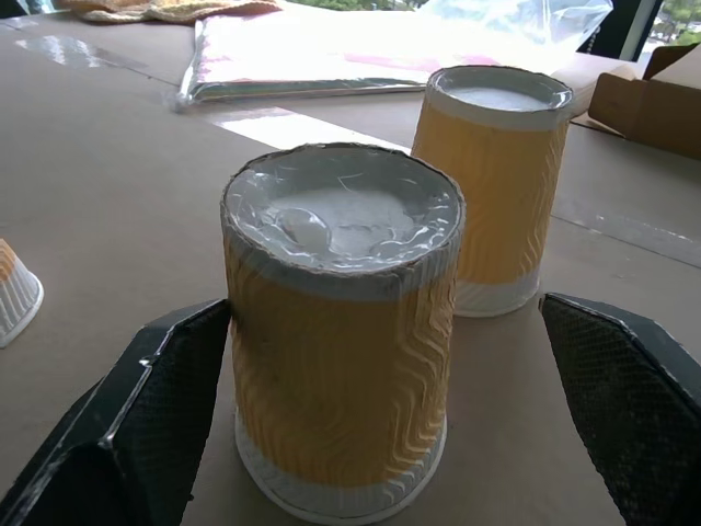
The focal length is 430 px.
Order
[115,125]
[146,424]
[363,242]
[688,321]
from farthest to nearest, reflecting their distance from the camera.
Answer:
[115,125]
[688,321]
[363,242]
[146,424]

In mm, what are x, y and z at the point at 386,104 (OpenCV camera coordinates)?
(36, -132, 361)

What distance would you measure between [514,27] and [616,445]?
464 millimetres

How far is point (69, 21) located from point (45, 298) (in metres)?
0.57

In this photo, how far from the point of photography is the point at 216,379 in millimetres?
88

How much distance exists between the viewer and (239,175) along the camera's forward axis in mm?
99

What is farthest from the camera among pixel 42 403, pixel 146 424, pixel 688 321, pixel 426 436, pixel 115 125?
pixel 115 125

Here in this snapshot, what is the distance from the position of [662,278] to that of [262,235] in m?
0.20

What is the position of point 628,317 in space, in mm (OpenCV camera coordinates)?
(51, 10, 76)

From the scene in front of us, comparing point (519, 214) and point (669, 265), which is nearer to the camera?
point (519, 214)

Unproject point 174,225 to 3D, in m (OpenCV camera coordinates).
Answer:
(-0.086, -0.019, 0.220)

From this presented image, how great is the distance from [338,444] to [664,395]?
0.06 metres

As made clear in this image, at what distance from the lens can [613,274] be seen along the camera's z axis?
0.20 metres

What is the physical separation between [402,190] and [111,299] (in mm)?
135

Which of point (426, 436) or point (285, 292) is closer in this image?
point (285, 292)

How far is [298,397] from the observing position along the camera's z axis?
9.3 centimetres

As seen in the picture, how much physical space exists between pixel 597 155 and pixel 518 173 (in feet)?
0.67

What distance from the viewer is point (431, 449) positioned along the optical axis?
115 millimetres

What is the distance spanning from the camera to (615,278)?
195 mm

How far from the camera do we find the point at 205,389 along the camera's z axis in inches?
3.13

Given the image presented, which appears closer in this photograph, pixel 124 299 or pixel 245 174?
pixel 245 174

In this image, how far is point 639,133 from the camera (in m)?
0.34

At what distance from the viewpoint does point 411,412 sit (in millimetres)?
99
